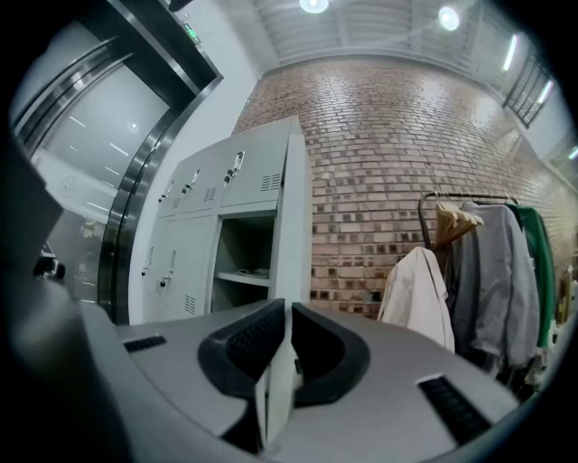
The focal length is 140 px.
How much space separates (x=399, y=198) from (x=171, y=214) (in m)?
1.299

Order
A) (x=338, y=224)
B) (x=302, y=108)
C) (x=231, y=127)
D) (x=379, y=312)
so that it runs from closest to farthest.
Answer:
(x=379, y=312)
(x=338, y=224)
(x=302, y=108)
(x=231, y=127)

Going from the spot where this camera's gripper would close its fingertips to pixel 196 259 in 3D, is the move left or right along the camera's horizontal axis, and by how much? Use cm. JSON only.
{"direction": "left", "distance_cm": 33.9}

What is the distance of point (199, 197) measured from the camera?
546 mm

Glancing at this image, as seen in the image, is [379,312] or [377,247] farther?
[377,247]

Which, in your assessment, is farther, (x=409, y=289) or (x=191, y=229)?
(x=191, y=229)

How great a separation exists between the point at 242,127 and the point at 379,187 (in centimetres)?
163.0

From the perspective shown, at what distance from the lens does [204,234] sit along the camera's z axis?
18.38 inches

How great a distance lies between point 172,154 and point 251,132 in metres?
0.716

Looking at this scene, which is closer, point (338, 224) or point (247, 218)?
point (247, 218)

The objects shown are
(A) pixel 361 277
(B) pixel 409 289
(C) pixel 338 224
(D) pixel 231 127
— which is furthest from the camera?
(D) pixel 231 127

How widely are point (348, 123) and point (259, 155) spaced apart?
3.225 feet

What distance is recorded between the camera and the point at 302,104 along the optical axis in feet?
3.972

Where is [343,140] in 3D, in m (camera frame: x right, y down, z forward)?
(0.421, -0.686, 0.900)

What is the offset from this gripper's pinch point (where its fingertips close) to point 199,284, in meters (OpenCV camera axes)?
(-0.310, 0.140, 0.307)

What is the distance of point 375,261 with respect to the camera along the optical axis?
2.078 ft

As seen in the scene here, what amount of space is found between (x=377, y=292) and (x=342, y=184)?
649 millimetres

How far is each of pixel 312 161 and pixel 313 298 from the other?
35.56 inches

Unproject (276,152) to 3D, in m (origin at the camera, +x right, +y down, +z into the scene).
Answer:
(-0.046, -0.292, 0.473)

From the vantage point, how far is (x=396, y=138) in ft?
2.527

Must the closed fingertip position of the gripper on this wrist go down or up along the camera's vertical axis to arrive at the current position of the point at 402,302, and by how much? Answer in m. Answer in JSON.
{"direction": "down", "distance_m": 0.195}

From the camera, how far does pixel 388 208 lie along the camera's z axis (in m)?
0.680

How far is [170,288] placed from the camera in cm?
45.9

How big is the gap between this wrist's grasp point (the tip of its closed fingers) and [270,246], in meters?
0.630

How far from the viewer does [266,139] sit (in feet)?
1.691

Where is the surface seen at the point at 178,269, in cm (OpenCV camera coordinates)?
(-46.3, 16.8, 46.8)

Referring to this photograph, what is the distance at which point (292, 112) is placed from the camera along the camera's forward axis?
120.3cm
